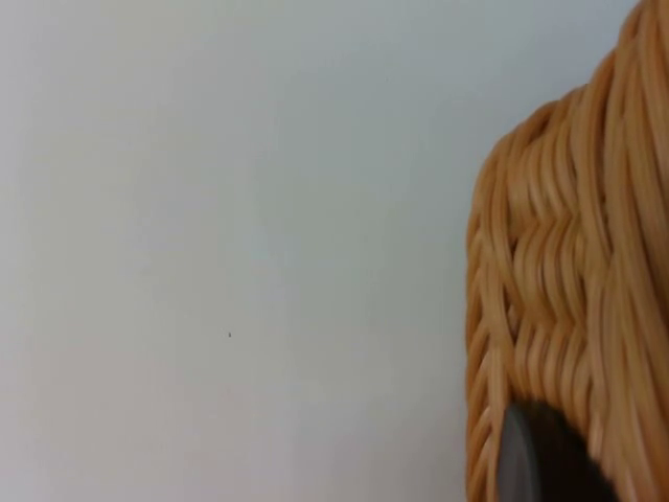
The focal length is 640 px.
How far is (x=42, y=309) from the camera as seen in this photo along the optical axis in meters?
0.187

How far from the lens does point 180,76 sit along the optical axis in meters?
0.207

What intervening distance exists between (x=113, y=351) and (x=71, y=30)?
0.320 ft

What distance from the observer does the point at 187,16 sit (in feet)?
0.689

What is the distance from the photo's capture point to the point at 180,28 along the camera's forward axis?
20.9 cm

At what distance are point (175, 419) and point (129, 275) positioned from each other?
0.154 ft

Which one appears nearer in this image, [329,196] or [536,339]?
[536,339]

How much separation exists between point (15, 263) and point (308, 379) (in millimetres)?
98

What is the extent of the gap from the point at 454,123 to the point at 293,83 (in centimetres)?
6.6

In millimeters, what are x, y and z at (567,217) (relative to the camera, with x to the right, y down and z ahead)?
(45, -9, 126)

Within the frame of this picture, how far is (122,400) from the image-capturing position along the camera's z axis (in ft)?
0.637

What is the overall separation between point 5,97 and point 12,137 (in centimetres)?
1.2

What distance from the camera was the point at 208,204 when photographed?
20.9 cm

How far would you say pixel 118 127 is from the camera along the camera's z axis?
199mm

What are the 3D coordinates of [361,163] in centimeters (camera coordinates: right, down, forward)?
(0.8, -3.6, 23.1)

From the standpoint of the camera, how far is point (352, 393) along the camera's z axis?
0.738 feet

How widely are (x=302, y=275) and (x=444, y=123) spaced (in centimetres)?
8.2

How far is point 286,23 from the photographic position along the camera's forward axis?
22.4 cm

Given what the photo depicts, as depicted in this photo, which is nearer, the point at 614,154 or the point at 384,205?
the point at 614,154

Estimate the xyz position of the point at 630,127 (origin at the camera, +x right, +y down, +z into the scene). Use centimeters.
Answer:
(4.7, -2.2, 10.3)

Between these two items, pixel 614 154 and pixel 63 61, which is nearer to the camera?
pixel 614 154
